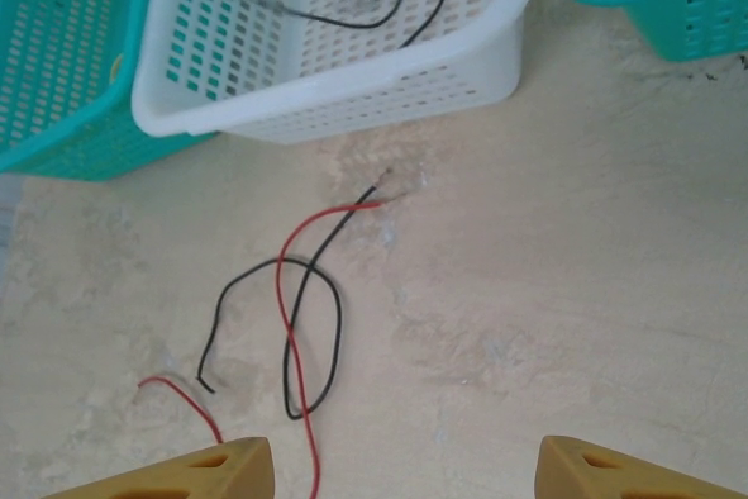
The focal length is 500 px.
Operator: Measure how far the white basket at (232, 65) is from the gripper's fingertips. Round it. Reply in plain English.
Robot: Approximately 36 centimetres.
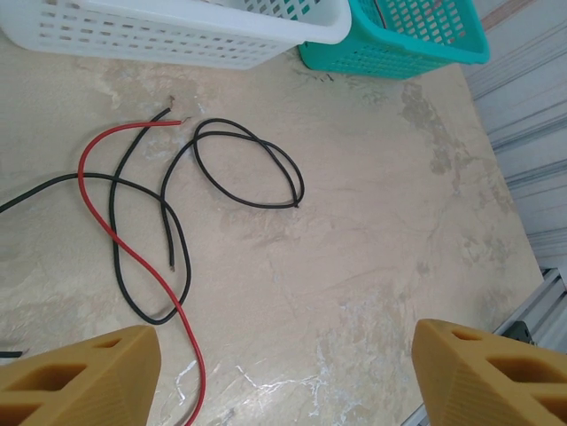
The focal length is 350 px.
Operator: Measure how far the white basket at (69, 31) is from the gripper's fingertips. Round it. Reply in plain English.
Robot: Approximately 23 centimetres.
